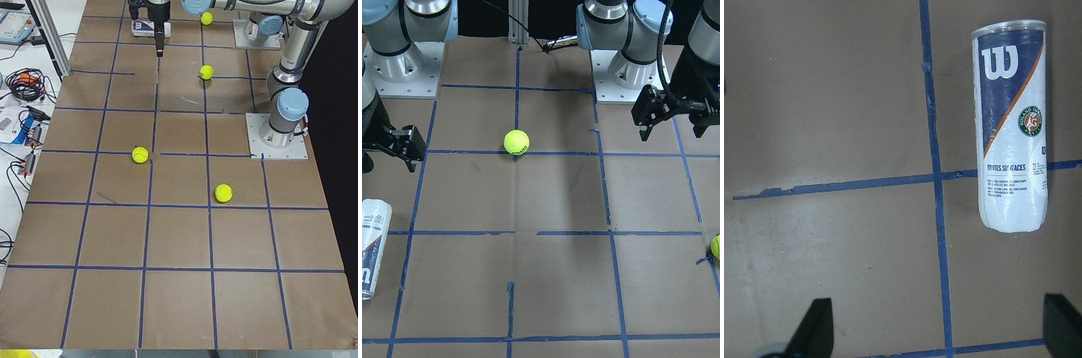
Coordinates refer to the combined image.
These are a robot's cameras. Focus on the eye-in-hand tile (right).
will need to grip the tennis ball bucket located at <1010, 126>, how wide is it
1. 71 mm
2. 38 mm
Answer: 1. 71 mm
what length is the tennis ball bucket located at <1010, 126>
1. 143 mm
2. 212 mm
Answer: 2. 212 mm
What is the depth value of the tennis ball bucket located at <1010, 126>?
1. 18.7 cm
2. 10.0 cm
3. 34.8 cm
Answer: 3. 34.8 cm
